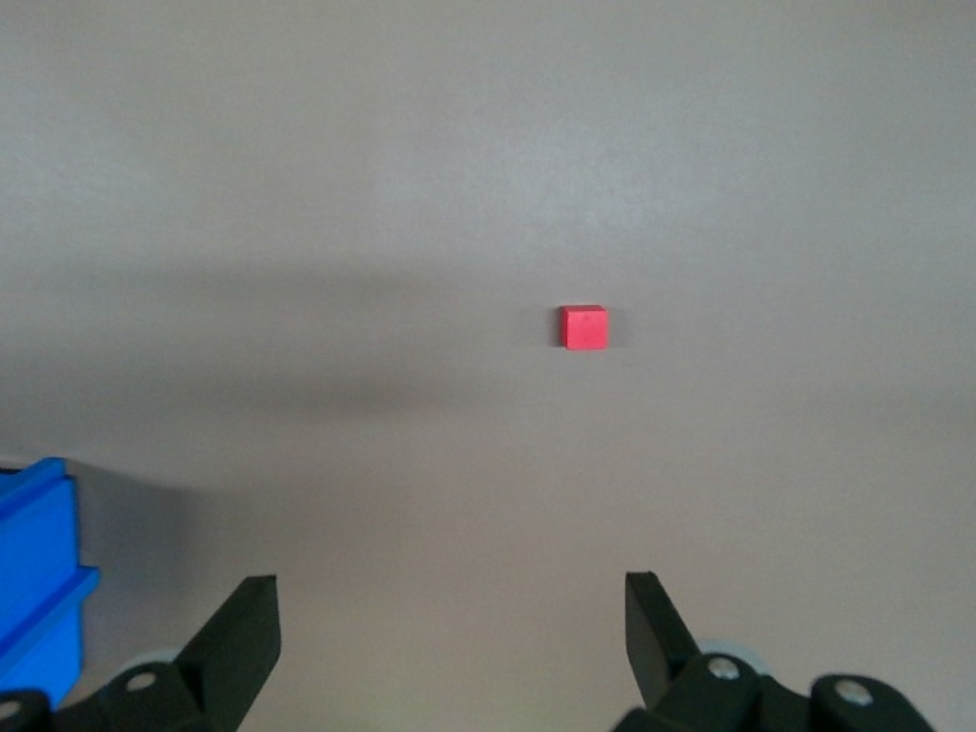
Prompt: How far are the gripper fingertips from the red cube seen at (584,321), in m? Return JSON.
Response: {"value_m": 0.379}

